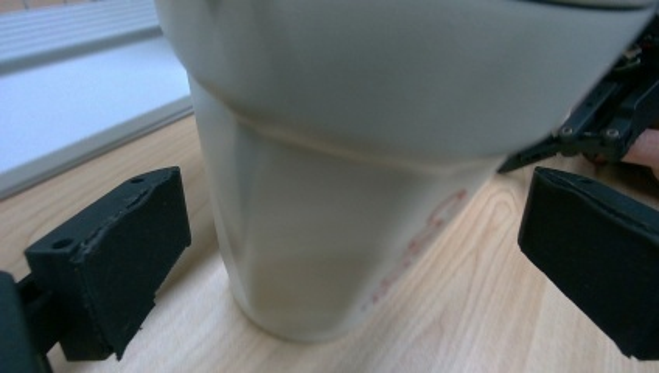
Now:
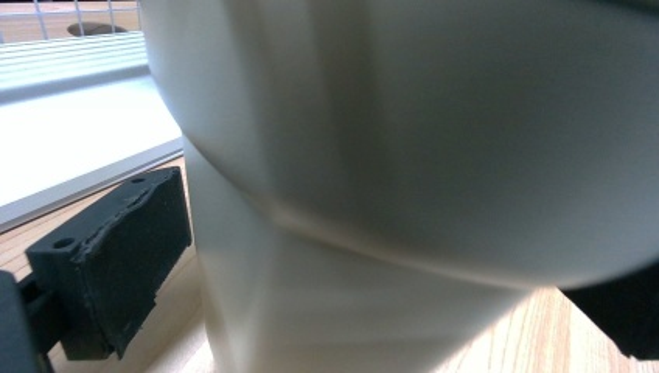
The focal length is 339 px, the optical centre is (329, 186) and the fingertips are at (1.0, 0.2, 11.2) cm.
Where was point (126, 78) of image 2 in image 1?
[120, 46]
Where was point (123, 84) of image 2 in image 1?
[117, 51]
